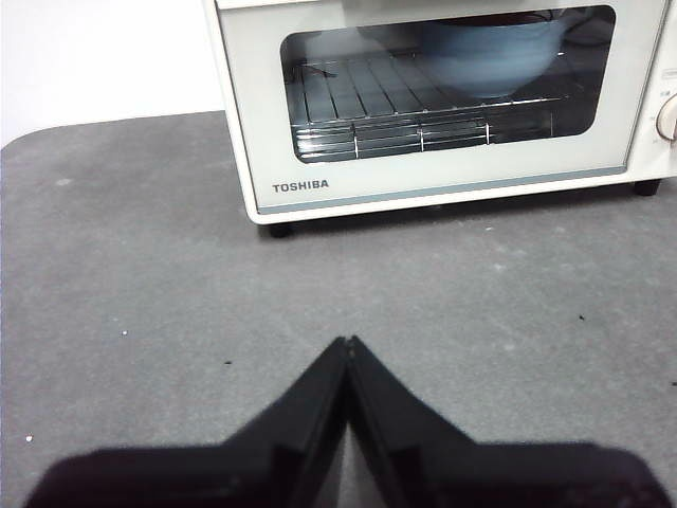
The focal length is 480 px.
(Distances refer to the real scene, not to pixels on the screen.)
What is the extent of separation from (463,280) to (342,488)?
167mm

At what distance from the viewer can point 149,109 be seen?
667mm

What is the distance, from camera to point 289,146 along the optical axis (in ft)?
1.103

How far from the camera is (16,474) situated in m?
0.230

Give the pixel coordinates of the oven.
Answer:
(444, 95)

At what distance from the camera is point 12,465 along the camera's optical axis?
0.770ft

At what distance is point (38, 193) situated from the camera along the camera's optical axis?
19.39 inches

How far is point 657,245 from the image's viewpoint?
35.1 centimetres

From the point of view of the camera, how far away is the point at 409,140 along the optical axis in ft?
1.130

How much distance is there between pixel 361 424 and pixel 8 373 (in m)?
0.279

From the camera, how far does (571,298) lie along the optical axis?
0.309m

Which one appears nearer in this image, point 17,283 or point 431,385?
point 431,385

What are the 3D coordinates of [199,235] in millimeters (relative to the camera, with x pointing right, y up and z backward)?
(-123, 16, -403)

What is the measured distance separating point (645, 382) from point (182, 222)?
1.174 ft

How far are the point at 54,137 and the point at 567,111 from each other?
2.042 ft

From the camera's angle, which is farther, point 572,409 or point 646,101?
point 646,101

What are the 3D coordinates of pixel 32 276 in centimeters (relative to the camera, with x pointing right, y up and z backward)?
(-24.0, -1.7, -36.9)

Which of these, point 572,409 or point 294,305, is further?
point 294,305
